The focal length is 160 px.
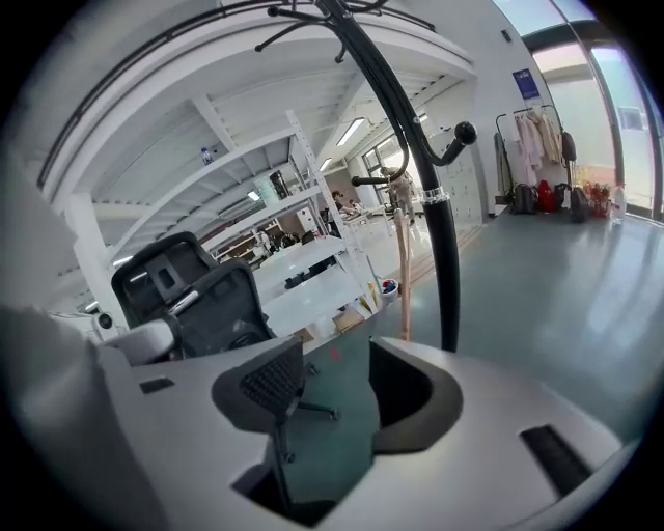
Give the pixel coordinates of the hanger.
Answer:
(447, 259)

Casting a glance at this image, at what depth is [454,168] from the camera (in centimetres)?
222.5

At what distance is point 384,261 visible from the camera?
264.3 cm

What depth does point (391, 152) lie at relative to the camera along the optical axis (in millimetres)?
4149

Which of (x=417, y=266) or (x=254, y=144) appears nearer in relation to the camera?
(x=254, y=144)

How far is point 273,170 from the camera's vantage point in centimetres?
136.6

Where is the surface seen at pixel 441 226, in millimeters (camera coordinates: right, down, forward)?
(194, -65, 245)

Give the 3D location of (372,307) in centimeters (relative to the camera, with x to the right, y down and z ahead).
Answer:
(34.7, 38.9, 131.7)

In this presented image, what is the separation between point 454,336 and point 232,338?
749 mm

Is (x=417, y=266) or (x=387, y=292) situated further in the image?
(x=417, y=266)

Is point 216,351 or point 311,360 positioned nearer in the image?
point 216,351

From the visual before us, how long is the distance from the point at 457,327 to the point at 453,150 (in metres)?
0.41

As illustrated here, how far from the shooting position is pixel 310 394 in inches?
35.67

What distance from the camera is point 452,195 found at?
256.5 centimetres

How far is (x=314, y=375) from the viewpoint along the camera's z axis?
1.03m

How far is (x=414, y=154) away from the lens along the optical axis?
21.4cm

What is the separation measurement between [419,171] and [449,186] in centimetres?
344.8

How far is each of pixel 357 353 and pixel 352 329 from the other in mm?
263
